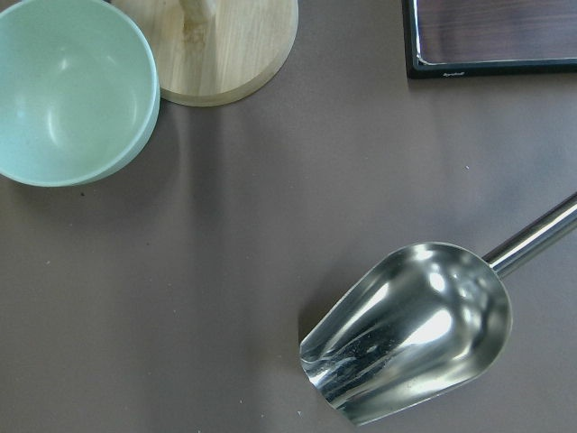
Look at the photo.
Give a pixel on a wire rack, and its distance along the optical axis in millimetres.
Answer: I don't see the wire rack anywhere in the frame.
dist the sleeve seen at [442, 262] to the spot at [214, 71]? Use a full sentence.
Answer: I can't see the sleeve here.
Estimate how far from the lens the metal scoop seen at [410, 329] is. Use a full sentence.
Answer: In camera coordinates, the metal scoop seen at [410, 329] has a depth of 299 millimetres.
